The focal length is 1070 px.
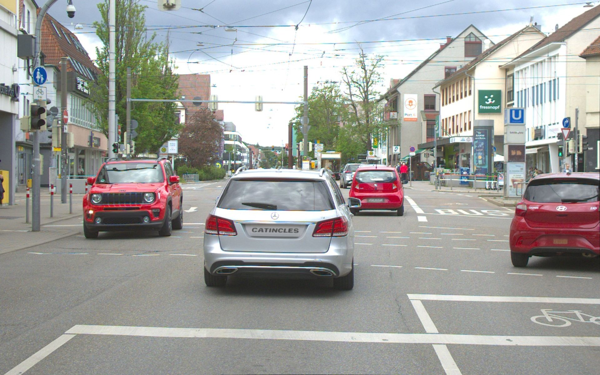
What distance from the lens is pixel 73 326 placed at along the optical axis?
10.0m

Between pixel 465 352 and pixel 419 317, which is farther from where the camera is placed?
pixel 419 317

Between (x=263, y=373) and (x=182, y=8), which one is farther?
(x=182, y=8)

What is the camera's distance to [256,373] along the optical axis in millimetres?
8008

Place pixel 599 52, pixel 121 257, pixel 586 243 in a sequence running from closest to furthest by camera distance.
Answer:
pixel 586 243, pixel 121 257, pixel 599 52

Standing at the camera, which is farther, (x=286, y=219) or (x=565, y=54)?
(x=565, y=54)

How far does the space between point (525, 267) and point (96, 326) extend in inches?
320

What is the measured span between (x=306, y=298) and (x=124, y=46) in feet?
202

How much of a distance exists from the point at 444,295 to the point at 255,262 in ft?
8.55

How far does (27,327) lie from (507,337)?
450cm

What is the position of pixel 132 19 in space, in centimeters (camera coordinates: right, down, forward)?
(-1190, -1168, 7684)

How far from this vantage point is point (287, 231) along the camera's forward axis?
39.2 feet

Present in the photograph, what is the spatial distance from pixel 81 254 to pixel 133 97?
56554 mm

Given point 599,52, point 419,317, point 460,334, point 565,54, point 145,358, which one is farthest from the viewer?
point 565,54

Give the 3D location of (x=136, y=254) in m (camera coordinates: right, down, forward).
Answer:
(-2.77, 1.20, 18.35)

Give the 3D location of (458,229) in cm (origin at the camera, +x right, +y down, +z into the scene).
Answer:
(386, 109, 2573)

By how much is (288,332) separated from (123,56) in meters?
63.9

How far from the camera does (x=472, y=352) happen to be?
916cm

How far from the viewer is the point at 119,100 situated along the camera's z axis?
249ft

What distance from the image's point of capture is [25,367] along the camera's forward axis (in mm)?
8007

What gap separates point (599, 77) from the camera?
6875 cm

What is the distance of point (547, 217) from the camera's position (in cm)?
1584

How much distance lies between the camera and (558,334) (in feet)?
33.7
